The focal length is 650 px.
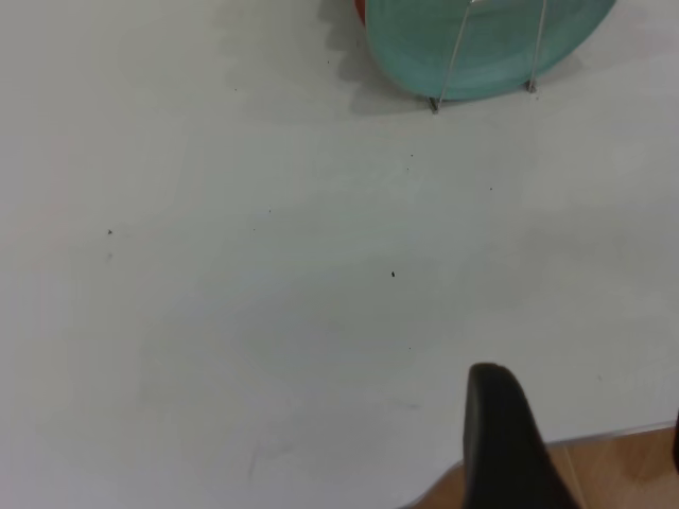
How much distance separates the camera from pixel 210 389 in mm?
426

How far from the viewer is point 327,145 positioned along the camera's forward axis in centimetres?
51.8

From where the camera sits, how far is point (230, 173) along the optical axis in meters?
0.507

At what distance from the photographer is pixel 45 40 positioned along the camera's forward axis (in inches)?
22.76

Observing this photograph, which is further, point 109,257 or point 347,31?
point 347,31

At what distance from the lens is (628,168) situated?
0.499 meters

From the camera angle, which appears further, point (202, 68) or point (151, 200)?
point (202, 68)

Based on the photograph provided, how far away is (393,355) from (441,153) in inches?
6.82

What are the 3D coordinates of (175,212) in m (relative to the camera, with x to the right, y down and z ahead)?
(-0.129, -0.037, 0.491)

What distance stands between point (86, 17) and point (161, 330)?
322mm

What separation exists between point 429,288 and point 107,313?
22.4cm

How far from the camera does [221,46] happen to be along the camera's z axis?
0.570 metres

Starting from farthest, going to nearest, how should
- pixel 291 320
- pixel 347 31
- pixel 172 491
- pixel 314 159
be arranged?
pixel 347 31, pixel 314 159, pixel 291 320, pixel 172 491

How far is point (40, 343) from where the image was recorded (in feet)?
1.457

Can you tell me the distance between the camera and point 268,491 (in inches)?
15.56

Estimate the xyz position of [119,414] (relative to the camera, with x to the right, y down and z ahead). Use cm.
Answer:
(-14.6, 9.8, 42.0)

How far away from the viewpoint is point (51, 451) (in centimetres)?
41.0

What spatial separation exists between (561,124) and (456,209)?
0.387 feet

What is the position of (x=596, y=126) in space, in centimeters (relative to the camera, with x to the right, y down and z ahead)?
(19.8, -10.7, 51.9)

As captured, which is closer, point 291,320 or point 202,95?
point 291,320

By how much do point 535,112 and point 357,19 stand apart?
180 mm

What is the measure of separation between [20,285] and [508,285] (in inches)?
13.55

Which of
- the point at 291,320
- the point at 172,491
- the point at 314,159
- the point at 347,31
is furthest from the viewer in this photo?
the point at 347,31
